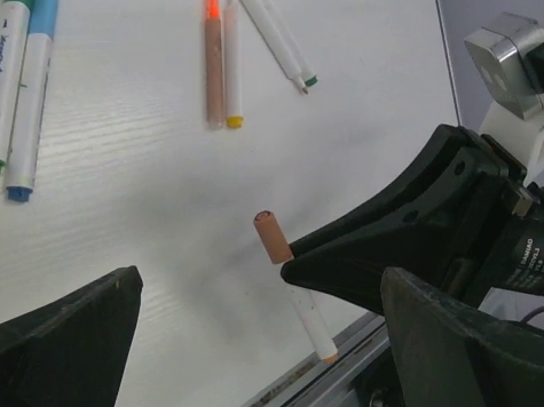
[request] Can you estimate how far the three-pen group @ 234,54 is from point 538,231?
[reply] The distance is about 237 mm.
[request] Give me the range from the camera to the five-pen group @ 5,72.
[reply] The five-pen group @ 5,72 sits about 235 mm away.
[request] how far away is the three-pen group @ 234,54 from the camera in this shot
[reply] About 341 mm.
[request] Give an estimate of the distance between point 120,344 and the five-pen group @ 5,72.
[reply] That's roughly 178 mm.
[request] Is point 525,130 at less than 330 mm from the camera?
[reply] Yep
